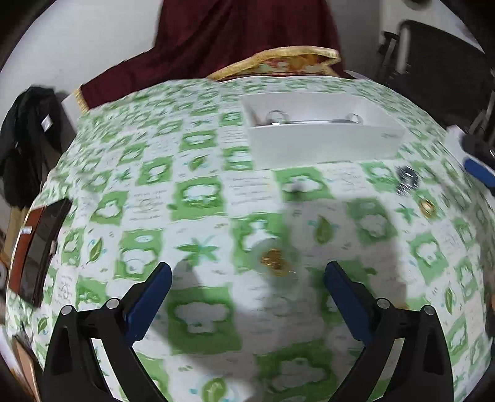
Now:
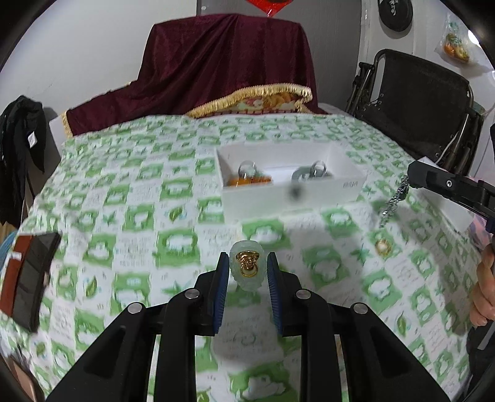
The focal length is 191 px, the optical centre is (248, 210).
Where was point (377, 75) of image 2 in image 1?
[400, 45]
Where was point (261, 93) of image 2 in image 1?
[285, 55]
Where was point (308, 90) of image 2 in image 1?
[334, 51]
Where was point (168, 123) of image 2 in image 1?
[188, 86]
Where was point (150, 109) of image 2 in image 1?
[167, 75]
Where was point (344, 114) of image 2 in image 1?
[371, 80]
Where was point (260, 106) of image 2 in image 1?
[284, 68]
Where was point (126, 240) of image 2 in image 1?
[138, 195]
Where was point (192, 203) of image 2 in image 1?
[216, 153]
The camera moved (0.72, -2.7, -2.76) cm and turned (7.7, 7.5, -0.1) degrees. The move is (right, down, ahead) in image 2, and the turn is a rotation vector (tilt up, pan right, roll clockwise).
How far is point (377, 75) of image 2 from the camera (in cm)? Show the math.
In image 1: (400, 45)
Lens distortion: too large to triangulate
Estimated depth ≈ 57.0 cm
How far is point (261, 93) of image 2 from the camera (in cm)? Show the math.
In image 1: (285, 55)
Lens distortion: too large to triangulate
Estimated depth ≈ 43.2 cm
